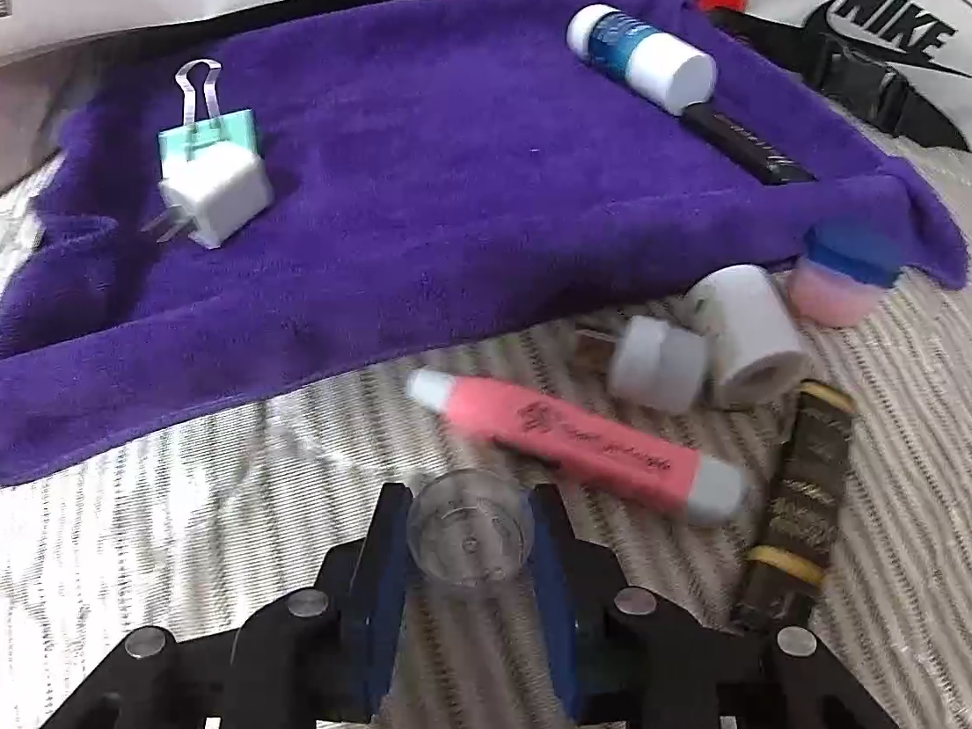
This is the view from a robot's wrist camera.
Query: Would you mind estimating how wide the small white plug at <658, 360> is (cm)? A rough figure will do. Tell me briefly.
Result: Close to 2 centimeters.
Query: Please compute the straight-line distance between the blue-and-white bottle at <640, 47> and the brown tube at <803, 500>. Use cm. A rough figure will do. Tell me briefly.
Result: 21 centimeters
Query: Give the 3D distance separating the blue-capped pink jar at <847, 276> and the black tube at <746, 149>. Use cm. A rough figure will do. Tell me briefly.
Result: Roughly 9 centimeters.
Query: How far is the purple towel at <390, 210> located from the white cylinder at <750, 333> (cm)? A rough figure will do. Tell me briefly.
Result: Roughly 13 centimeters in a straight line.
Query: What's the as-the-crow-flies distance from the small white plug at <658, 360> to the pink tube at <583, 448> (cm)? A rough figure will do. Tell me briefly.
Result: Around 3 centimeters.
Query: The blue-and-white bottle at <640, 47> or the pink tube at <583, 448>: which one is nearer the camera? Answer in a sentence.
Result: Pretty sure it's the pink tube.
